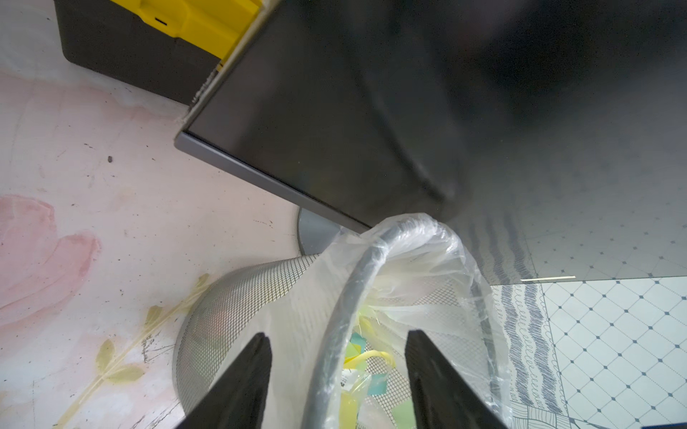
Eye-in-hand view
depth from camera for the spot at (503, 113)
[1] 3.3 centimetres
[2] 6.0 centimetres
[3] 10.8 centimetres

[3] 10.8 centimetres

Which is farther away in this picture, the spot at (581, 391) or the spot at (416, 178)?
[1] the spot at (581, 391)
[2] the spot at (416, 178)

[1] the spot at (581, 391)

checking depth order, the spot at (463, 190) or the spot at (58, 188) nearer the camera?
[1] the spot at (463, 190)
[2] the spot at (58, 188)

[1] the spot at (463, 190)

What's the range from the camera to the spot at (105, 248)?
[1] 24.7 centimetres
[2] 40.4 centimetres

[1] 24.7 centimetres

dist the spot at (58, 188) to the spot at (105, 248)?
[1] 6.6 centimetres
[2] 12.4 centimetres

[1] 6.6 centimetres

